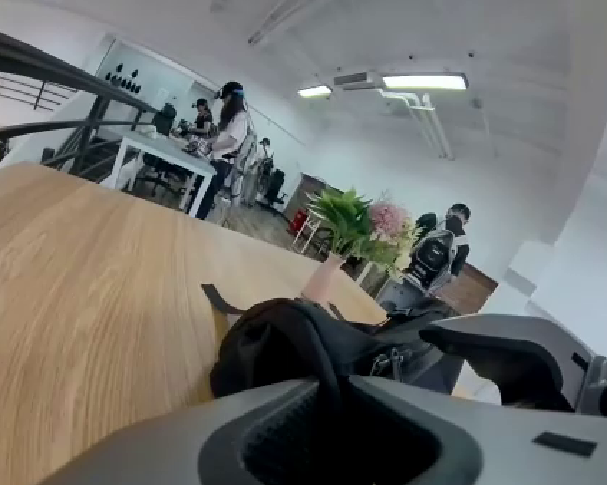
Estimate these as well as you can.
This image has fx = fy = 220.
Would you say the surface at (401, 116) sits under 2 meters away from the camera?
No.
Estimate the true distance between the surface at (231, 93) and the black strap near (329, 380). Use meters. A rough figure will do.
Around 2.6 meters.
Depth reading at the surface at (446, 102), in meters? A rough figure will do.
Around 2.4 meters.
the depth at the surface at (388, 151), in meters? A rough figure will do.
Around 3.8 meters.
